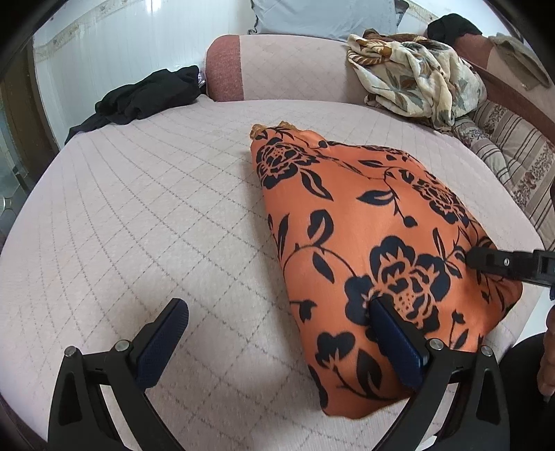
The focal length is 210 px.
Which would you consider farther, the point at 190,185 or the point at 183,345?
the point at 190,185

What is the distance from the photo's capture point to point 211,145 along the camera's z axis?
0.274m

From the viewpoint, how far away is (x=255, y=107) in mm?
387

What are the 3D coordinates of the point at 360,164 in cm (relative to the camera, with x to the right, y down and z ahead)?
(7.7, -6.7, 17.8)

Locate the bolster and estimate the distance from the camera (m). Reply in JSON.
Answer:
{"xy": [278, 66], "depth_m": 0.413}

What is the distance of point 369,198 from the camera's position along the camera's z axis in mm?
127

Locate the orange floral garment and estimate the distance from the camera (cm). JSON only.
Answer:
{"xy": [364, 222], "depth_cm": 11.9}

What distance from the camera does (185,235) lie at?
0.174m

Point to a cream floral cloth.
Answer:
[416, 73]

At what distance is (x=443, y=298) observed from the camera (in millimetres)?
89

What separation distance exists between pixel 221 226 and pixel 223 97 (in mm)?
453

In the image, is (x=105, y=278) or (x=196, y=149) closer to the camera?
(x=105, y=278)

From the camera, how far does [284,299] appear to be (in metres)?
0.144

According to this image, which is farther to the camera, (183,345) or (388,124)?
(388,124)

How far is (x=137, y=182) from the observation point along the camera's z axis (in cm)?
22.0

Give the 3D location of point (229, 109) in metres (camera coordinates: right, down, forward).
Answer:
(-0.098, -0.271, 0.385)

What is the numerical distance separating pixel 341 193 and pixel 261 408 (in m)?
0.143

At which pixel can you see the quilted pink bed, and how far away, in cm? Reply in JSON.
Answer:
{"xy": [146, 222], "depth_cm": 18.2}

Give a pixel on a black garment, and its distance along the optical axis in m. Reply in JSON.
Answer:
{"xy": [146, 97], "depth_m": 0.337}

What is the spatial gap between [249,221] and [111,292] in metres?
0.137

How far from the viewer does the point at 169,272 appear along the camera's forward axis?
5.96 inches

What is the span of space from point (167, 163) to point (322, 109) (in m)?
0.342
